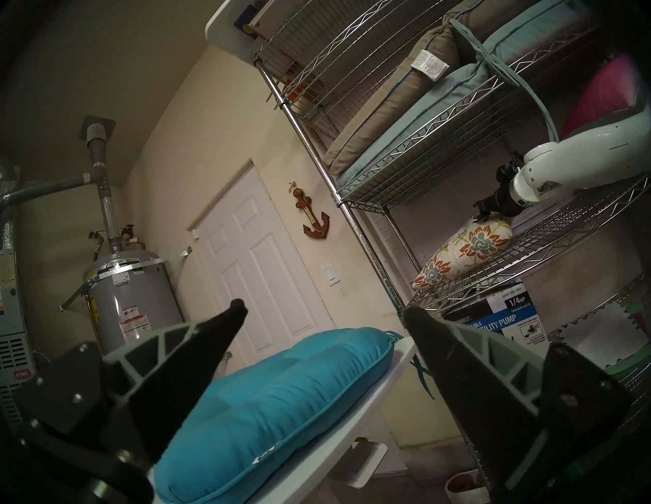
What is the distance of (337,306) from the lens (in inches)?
50.10

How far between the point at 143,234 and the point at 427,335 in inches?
113.34

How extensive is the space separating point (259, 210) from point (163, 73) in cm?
150.4

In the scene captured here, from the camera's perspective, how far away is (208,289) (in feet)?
6.017

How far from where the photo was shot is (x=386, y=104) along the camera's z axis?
0.604 metres

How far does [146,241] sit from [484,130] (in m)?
2.772

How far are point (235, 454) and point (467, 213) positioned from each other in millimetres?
1132

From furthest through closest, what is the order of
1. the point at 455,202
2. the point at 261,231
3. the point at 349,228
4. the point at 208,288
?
the point at 208,288
the point at 261,231
the point at 349,228
the point at 455,202

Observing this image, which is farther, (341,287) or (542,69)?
(341,287)

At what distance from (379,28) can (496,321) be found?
99.9 cm

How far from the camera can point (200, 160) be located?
1.771m

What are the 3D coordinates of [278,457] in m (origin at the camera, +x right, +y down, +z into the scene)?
(-0.050, 0.233, 0.247)

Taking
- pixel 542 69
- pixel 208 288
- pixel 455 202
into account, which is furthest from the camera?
pixel 208 288

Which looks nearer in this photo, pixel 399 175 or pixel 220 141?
pixel 399 175

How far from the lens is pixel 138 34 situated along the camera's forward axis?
1.298 meters

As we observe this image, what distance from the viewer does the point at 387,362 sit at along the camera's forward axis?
41.9 cm

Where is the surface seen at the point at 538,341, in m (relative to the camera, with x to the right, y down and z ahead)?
(0.488, 0.208, 0.480)

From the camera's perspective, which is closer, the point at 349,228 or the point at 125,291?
the point at 349,228

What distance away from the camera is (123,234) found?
2.163 meters

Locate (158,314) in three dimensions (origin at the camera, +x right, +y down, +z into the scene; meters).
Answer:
(-1.218, 0.476, 1.703)

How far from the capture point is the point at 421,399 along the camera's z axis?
3.546 ft

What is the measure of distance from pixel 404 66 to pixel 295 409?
73.5 cm

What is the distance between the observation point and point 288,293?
145.5 centimetres
